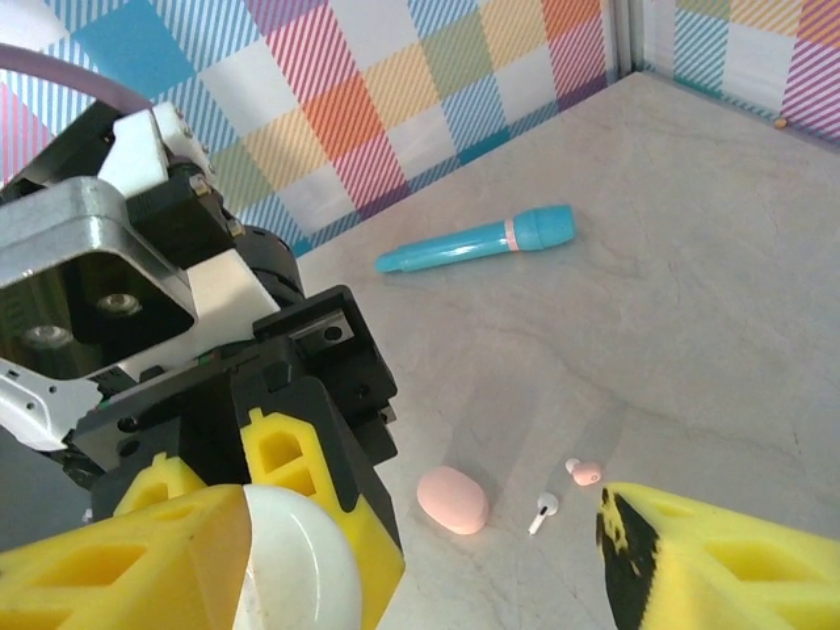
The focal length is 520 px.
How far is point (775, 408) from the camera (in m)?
0.383
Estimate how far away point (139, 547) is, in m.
0.069
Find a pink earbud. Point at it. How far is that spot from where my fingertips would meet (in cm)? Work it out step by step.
Where the fingertips would meet: pixel (422, 511), depth ≈ 9.3 cm
Pink earbud: pixel (584, 473), depth ≈ 39.0 cm
Forward = object depth - fingertip depth = 39.0 - 9.3 = 29.7 cm
Right of the fingertips ≈ 12.8 cm
Down from the fingertips ≈ 8.4 cm
Distance = √(forward² + right² + down²) = √(29.7² + 12.8² + 8.4²) = 33.4 cm
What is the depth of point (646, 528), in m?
0.074
